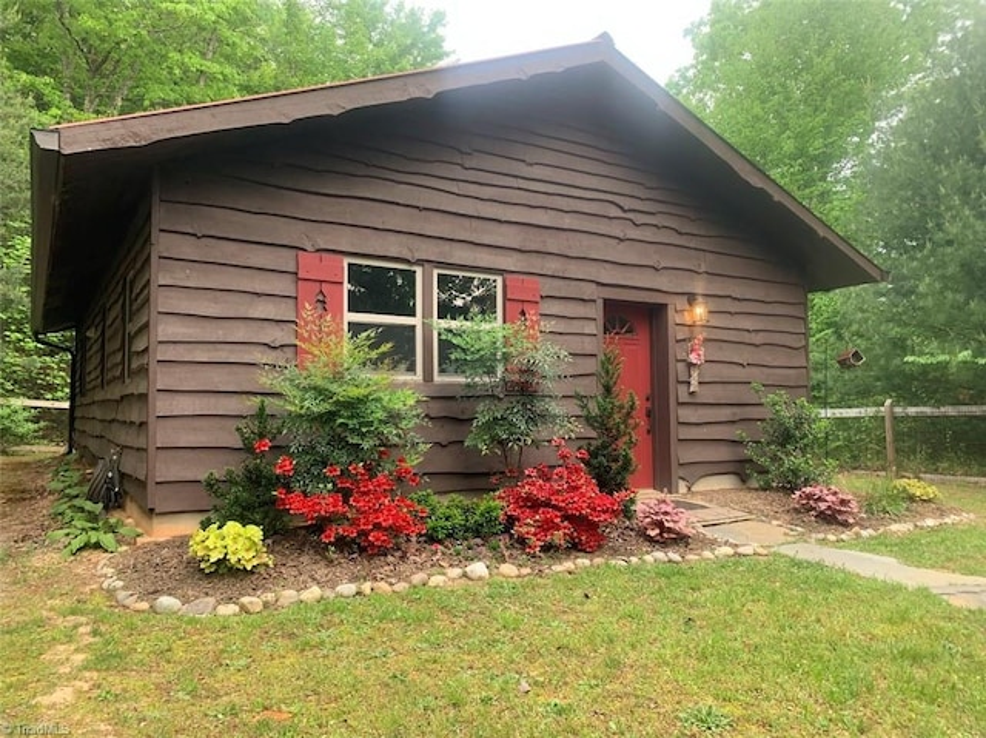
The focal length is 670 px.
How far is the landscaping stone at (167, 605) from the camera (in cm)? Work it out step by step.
Opposite edges: (152, 604), (182, 604)
Actual size ~ 16.3 cm
Size in the image = 182 - 152 = 30 px
Distance = focal length * actual size / size in the image = 670 * 16.3 / 30 = 364.0 cm
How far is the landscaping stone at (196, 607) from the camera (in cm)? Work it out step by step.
Opposite edges: (181, 609), (216, 605)
Actual size ~ 19.2 cm
Size in the image = sqrt((216 - 181)**2 + (609 - 605)**2) = 35 px
Distance = focal length * actual size / size in the image = 670 * 19.2 / 35 = 367.5 cm
